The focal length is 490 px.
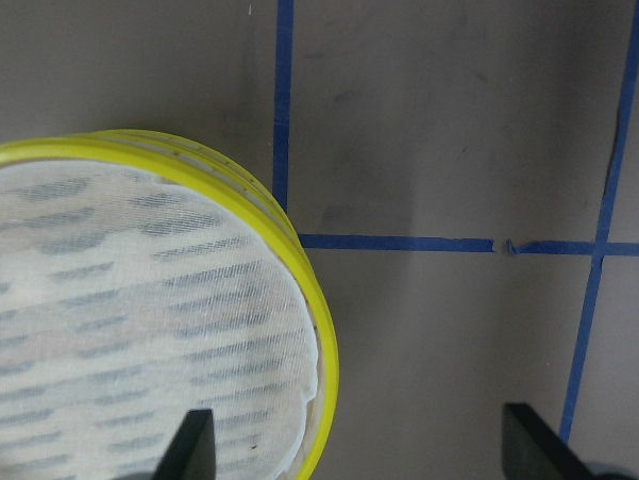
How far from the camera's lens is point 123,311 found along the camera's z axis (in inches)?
9.86

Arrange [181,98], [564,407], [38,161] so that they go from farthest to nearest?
[564,407], [181,98], [38,161]

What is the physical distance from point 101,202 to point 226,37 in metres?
0.14

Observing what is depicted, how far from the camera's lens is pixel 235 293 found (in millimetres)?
252

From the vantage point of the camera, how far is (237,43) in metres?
0.30

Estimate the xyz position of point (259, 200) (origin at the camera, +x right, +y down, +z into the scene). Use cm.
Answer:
(-3.0, -2.0, 24.8)

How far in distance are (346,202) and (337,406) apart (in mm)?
157

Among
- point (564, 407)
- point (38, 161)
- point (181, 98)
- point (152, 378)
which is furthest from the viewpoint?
point (564, 407)

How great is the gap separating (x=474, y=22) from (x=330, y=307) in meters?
0.21

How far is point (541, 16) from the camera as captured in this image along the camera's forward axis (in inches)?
12.64

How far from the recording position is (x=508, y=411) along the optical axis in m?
0.14

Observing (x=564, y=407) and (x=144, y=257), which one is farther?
(x=564, y=407)

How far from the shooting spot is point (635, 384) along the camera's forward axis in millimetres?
399

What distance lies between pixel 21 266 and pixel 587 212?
0.36 metres

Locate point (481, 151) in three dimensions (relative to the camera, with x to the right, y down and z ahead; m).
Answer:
(0.112, -0.061, 0.339)

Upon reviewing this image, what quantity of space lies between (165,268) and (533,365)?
0.962 feet

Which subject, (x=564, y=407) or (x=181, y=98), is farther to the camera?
(x=564, y=407)

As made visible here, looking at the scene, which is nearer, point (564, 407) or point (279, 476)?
point (279, 476)

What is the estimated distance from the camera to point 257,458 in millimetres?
275

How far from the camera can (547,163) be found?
0.35m

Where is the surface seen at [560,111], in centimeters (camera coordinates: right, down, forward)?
(16.7, -8.9, 33.8)

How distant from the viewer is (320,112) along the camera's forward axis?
32.1 centimetres

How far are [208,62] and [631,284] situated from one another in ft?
1.15
